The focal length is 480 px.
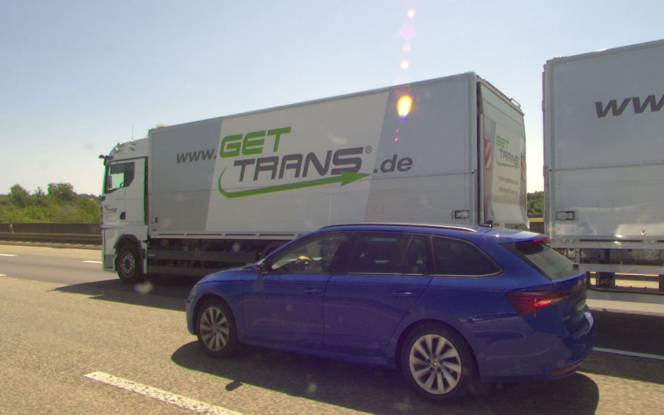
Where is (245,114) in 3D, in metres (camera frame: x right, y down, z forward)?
(-1.71, -1.80, 9.88)

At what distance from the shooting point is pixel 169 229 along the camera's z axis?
11421 millimetres

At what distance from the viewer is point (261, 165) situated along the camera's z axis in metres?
9.71

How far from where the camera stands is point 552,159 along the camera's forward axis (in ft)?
20.5

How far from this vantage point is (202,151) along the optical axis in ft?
34.9

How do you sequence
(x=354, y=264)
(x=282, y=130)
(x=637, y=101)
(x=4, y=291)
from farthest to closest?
1. (x=4, y=291)
2. (x=282, y=130)
3. (x=637, y=101)
4. (x=354, y=264)

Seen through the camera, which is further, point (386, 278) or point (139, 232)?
point (139, 232)

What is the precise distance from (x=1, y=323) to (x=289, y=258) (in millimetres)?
5389

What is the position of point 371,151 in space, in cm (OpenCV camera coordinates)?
(69, -93, 819)

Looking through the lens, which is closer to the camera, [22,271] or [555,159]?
[555,159]

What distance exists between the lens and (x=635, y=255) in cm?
710

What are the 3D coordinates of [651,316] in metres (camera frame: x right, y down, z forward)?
(5.12, 1.68, 7.12)

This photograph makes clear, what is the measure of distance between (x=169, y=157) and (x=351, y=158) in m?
5.07

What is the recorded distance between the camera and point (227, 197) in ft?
33.9

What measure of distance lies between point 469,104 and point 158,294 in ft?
24.5

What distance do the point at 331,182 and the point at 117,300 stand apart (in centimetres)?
484

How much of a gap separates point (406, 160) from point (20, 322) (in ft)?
21.1

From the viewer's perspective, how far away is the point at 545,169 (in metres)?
6.28

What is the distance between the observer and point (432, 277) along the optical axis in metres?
3.92

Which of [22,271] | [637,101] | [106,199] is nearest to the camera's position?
[637,101]

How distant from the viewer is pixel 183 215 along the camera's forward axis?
36.5 feet

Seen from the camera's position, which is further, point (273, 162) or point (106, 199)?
point (106, 199)

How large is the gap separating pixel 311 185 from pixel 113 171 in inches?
267
